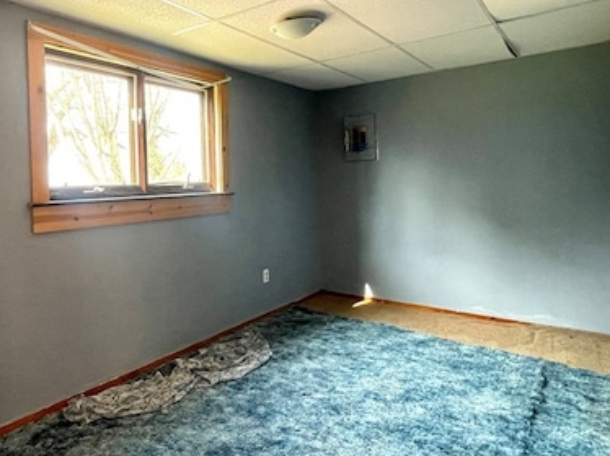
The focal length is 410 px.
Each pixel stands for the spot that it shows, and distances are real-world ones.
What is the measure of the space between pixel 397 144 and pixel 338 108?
2.33 feet

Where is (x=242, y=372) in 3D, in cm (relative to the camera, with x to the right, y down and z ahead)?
(-43, 90, 269)

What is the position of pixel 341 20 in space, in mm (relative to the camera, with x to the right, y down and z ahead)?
(198, -1235, 2353)

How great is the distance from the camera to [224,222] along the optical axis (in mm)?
3260

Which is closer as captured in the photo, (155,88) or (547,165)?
(155,88)

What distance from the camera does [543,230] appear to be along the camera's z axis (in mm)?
3608

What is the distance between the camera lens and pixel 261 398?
2.40 metres

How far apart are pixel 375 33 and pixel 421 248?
2.11 metres

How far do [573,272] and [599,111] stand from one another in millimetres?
1216

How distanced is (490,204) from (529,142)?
0.57 m

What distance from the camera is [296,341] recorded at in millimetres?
3248

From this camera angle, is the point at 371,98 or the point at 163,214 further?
the point at 371,98

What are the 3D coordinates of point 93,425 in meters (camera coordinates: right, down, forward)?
(-1.09, 0.99, 2.05)

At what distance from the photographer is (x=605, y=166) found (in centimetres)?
334

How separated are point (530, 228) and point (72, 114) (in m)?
3.52

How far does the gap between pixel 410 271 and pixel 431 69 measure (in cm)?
186

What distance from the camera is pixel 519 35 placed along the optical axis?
2.91 meters

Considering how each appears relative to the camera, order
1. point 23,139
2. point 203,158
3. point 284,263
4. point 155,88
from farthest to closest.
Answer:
point 284,263 > point 203,158 > point 155,88 > point 23,139

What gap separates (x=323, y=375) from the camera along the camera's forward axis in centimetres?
271

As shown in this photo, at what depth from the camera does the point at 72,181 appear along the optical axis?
2213 millimetres

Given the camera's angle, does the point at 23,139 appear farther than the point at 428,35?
No

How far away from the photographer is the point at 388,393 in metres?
2.55

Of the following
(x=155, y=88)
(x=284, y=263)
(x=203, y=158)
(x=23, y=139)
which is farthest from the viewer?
(x=284, y=263)
